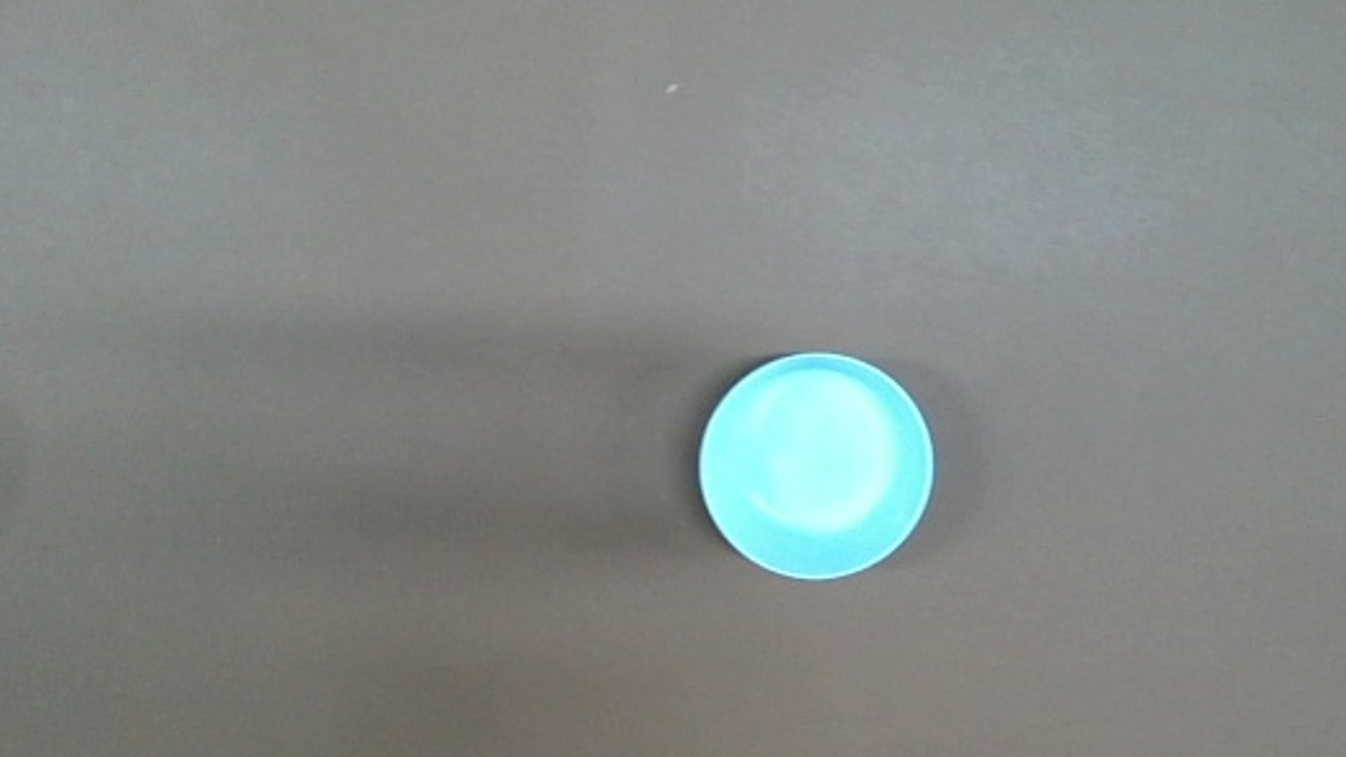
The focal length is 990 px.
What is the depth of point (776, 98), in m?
0.512
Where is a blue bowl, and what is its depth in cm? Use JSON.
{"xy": [817, 449], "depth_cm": 54.8}
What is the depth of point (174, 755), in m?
0.613
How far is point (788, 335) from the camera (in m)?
0.539
